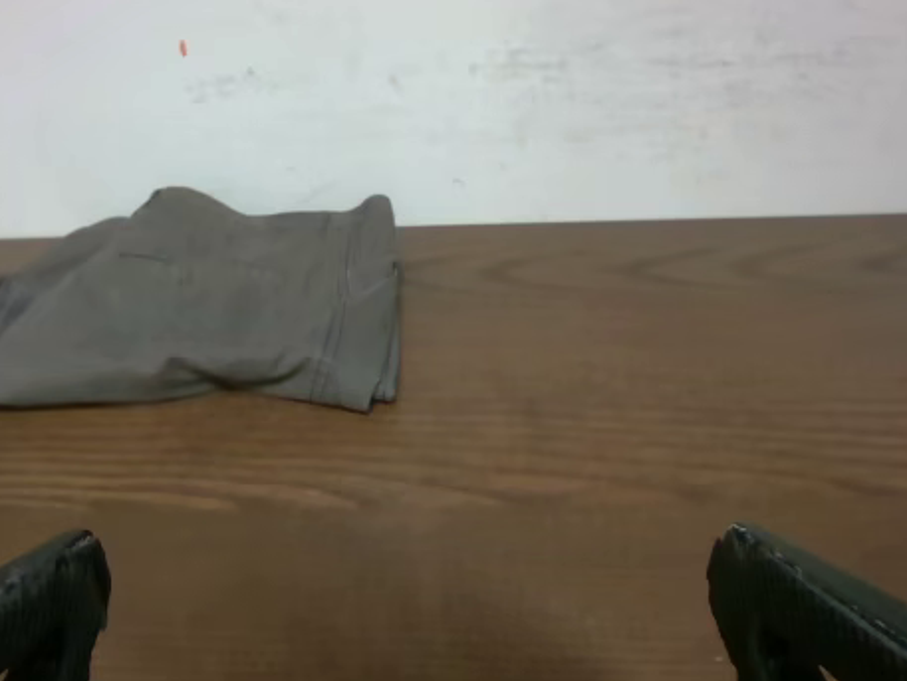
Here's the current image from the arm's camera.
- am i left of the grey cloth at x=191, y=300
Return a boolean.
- False
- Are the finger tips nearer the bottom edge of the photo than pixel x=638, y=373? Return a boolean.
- True.
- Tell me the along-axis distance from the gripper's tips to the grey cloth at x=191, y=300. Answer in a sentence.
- For the fingertips to be even with the grey cloth at x=191, y=300, the arm must advance 0.334 metres.
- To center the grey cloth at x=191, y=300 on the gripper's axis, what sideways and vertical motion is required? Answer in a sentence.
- In the gripper's own frame, pointing the fingers straight at the grey cloth at x=191, y=300 calls for a shift of 0.149 metres to the left and 0.100 metres down.
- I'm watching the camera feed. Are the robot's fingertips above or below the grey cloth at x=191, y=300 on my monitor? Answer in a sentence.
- In the 2D image, the robot's fingertips are below the grey cloth at x=191, y=300.
